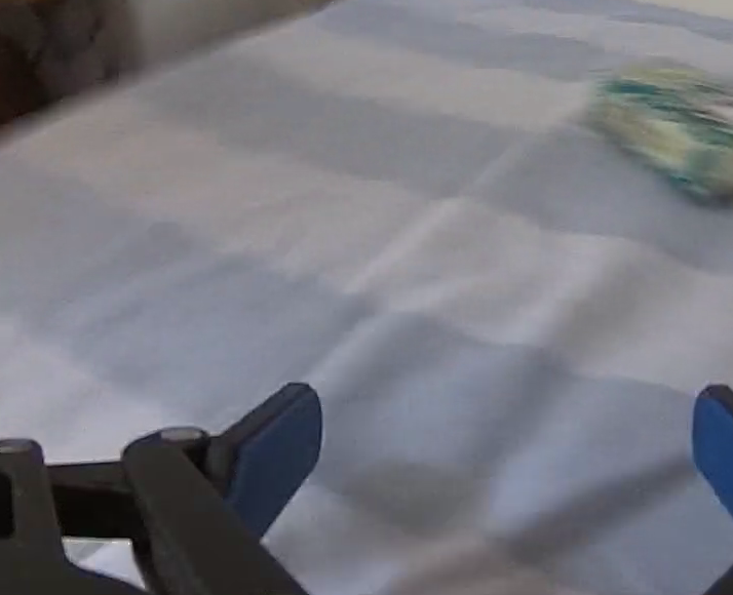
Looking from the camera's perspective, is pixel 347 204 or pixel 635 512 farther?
pixel 347 204

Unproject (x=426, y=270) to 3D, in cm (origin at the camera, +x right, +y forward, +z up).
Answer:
(1.8, 23.4, 0.8)

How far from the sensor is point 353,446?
17.5cm

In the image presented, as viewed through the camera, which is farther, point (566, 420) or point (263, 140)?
point (263, 140)

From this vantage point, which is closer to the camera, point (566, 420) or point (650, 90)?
point (566, 420)

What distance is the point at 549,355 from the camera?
190 mm

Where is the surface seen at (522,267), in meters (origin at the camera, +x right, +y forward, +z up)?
(0.046, 0.227, 0.009)

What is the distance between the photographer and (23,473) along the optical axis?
0.297 feet

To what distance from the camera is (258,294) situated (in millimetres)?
232

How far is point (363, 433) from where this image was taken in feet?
0.584

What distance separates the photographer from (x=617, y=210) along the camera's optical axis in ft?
0.820

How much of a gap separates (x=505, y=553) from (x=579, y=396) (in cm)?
4.8

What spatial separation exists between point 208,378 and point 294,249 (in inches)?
2.58

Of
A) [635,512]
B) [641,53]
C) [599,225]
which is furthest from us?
[641,53]

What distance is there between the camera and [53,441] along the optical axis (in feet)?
0.599

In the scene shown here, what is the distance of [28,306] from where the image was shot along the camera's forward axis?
235 millimetres

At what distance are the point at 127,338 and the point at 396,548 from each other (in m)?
0.108

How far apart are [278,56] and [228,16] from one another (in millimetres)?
264

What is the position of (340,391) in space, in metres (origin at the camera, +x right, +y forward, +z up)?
(-0.007, 0.191, -0.023)

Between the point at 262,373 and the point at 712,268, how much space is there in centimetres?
13.4

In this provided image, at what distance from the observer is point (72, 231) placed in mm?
275

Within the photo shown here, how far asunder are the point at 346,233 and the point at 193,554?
0.613 feet

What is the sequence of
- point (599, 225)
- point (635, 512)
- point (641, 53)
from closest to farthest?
point (635, 512), point (599, 225), point (641, 53)
